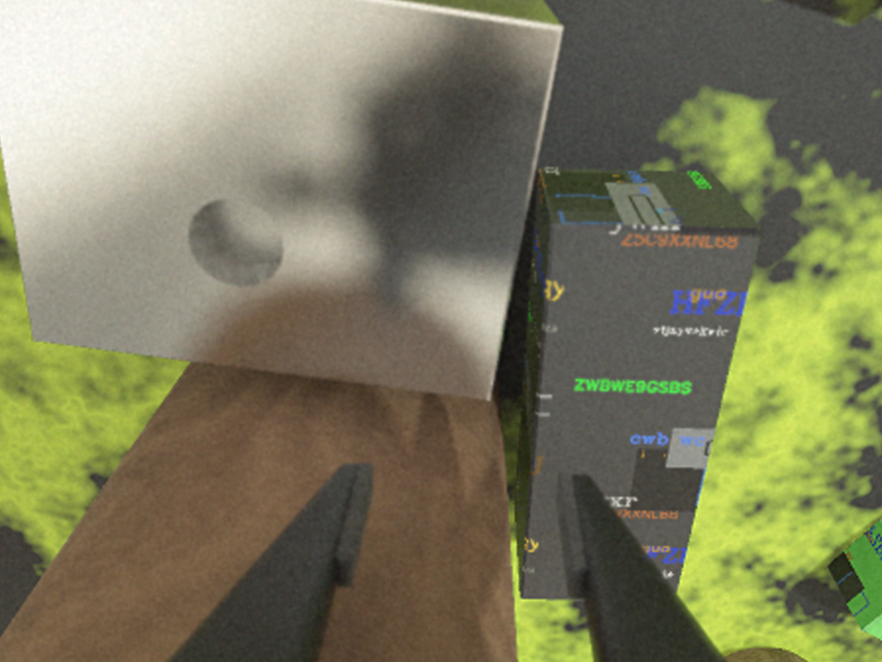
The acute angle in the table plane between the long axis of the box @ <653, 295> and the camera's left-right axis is 90 deg.
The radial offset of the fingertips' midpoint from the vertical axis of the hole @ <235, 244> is 1.8 inches.
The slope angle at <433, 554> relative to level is 89 deg.
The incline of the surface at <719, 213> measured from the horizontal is 90 deg.
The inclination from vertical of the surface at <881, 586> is 0 deg.
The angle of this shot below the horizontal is 60 deg.
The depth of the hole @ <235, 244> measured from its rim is 0.4 inches.
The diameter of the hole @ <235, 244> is 0.6 inches.
